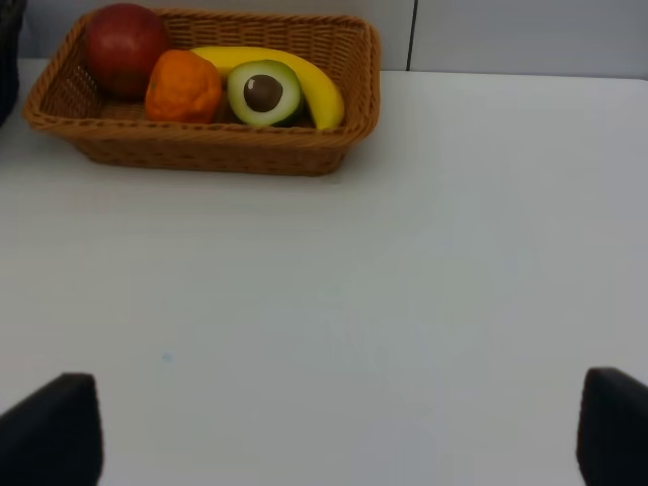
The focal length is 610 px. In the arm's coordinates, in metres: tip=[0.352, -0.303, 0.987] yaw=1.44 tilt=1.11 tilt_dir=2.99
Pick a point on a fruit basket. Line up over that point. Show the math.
Fruit basket: pixel (204, 152)
Going straight down, the gripper lands: below the image
Error right in the image ≈ -0.094 m
Error up in the image ≈ 0.347 m
Image right, in the arm's axes = (cos(yaw), sin(yaw)) = (cos(1.44), sin(1.44)) = (0.130, 0.991)
Image up, in the arm's axes = (-sin(yaw), cos(yaw)) = (-0.991, 0.130)
Move = error right × image right + error up × image up = -0.094 × (0.130, 0.991) + 0.347 × (-0.991, 0.130) = (-0.356, -0.048) m
Target = tip + move = (0.352, -0.303) + (-0.356, -0.048) = (-0.004, -0.351) m
Length of the move = √((-0.356)² + (-0.048)²) = 0.359 m
Already lined up (within 0.02 m)? 0.359 ≥ 0.02, so no
